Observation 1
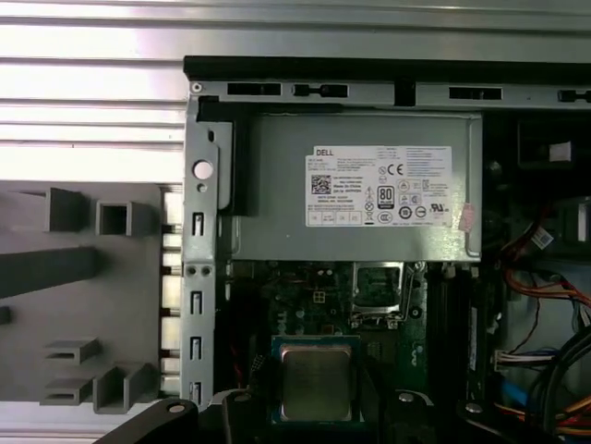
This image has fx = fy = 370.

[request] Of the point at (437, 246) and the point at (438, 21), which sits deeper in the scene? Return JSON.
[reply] {"result": "point at (438, 21)"}
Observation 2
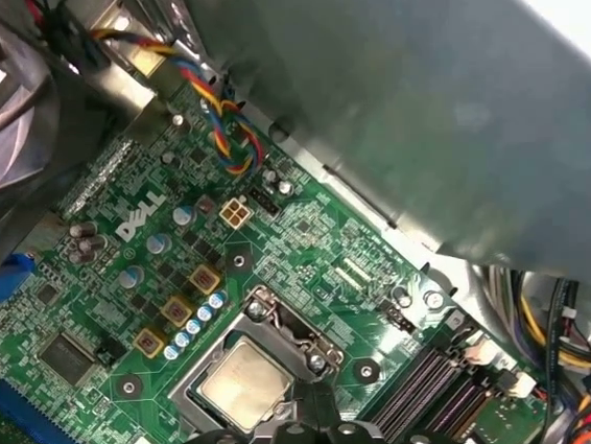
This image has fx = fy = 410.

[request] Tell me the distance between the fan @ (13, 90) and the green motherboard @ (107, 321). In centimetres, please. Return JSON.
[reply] {"result_cm": 10.2}
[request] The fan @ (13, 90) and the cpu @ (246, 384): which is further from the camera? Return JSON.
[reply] {"result": "cpu"}
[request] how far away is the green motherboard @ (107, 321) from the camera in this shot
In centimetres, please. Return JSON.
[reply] {"result_cm": 18.2}
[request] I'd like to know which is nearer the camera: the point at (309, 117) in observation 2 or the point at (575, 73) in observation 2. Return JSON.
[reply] {"result": "point at (575, 73) in observation 2"}
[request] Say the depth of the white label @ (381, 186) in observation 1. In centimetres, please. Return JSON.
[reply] {"result_cm": 19.3}
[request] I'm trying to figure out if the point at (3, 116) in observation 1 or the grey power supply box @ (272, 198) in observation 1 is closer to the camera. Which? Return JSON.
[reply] {"result": "grey power supply box @ (272, 198) in observation 1"}
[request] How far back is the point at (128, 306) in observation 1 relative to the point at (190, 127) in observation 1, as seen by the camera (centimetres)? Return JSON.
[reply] {"result_cm": 16.5}
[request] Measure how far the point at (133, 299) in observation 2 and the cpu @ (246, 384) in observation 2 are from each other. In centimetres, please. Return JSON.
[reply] {"result_cm": 6.3}
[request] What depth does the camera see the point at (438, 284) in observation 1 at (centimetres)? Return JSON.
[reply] {"result_cm": 33.2}
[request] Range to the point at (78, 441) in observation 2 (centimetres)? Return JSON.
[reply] {"result_cm": 18.1}
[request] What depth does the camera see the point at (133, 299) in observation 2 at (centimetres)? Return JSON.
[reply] {"result_cm": 18.2}
